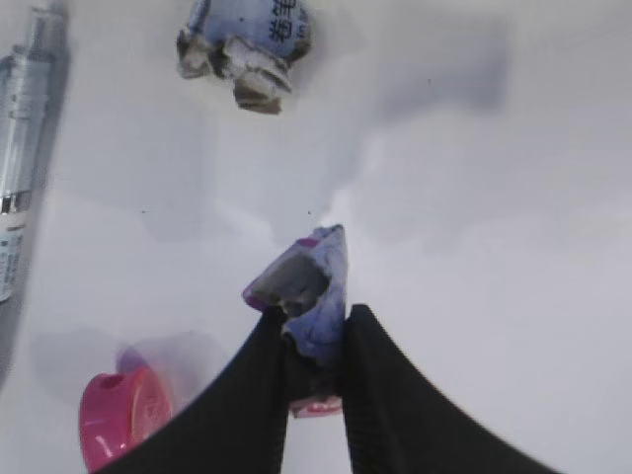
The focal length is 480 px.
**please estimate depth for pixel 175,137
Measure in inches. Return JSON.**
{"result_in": 6.1}

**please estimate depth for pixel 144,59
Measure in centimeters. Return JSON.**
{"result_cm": 14.5}

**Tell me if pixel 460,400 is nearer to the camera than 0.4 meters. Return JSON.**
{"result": true}

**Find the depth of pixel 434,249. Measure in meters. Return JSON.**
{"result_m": 0.174}

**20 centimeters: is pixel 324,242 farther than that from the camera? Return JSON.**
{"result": false}

